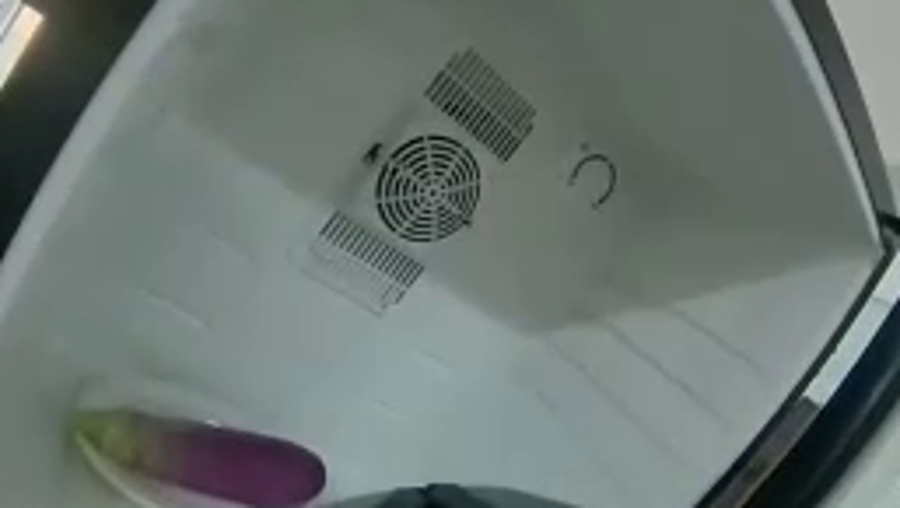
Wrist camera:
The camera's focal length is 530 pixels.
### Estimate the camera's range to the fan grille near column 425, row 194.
40.6 cm

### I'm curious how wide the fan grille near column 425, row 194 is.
8.8 cm

